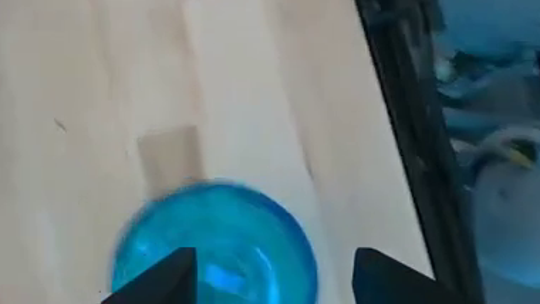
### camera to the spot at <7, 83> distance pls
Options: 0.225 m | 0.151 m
0.225 m

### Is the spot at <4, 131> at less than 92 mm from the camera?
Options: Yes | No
No

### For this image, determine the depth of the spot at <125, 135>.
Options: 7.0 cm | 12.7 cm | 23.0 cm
23.0 cm

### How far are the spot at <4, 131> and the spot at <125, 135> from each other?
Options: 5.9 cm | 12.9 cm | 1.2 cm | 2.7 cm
5.9 cm

